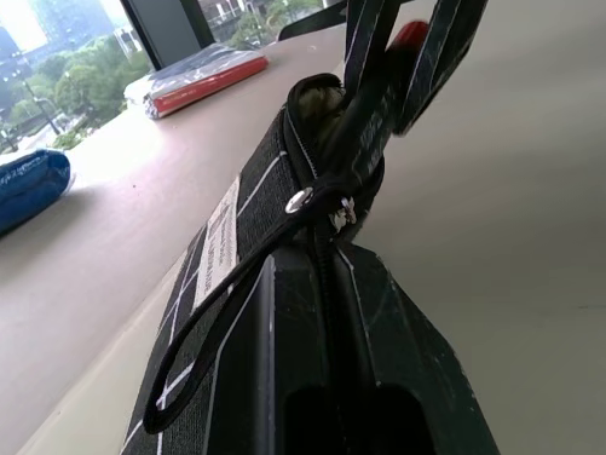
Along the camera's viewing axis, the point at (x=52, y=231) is 37.8 centimetres out.
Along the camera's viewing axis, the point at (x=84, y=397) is 19.9 centimetres out.
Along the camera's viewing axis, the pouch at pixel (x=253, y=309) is 7.0 centimetres out.
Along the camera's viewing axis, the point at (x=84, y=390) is 20.3 centimetres out.
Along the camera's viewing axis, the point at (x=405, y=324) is 6.9 centimetres out.
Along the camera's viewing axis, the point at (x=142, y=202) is 36.2 centimetres out.
